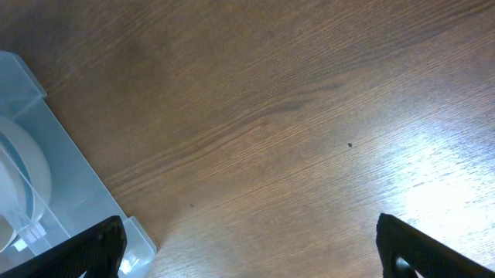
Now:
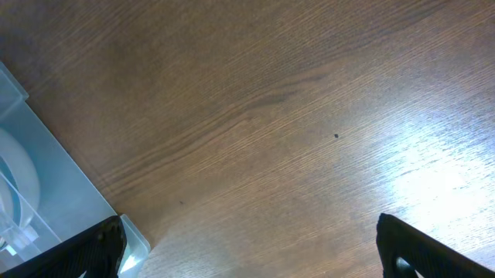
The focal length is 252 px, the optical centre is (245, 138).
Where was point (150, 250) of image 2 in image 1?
[156, 252]
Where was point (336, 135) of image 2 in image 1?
[350, 144]
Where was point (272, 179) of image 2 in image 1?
[284, 185]
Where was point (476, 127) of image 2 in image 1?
[491, 141]
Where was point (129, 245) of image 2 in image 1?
[133, 246]
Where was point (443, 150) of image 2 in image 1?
[457, 163]
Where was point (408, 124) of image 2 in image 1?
[423, 136]
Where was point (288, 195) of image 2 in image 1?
[298, 202]
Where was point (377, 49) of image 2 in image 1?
[394, 60]
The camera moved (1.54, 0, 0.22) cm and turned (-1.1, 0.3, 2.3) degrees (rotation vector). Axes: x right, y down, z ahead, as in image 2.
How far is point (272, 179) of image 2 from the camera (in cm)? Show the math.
In image 1: (284, 185)
Lens distortion: small
Corrected for the turn = (284, 185) rotated by (1.1, -0.3, -2.3) degrees = (284, 178)
Parallax in x = 284 - 272 = 12 px
Pixels from centre = 284 - 245 = 39 px
Depth = (focal length * move right - pixels from centre * move ahead) / parallax = (252 * 1.54 - 39 * 0.22) / 12 = (388.08 - 8.58) / 12 = 379.5 / 12 = 31.6 cm
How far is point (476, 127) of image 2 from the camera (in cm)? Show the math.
In image 1: (491, 141)
Lens distortion: small
Corrected for the turn = (491, 141) rotated by (1.1, -0.3, -2.3) degrees = (488, 126)
Parallax in x = 488 - 476 = 12 px
Pixels from centre = 488 - 245 = 243 px
Depth = (focal length * move right - pixels from centre * move ahead) / parallax = (252 * 1.54 - 243 * 0.22) / 12 = (388.08 - 53.46) / 12 = 334.62 / 12 = 27.9 cm
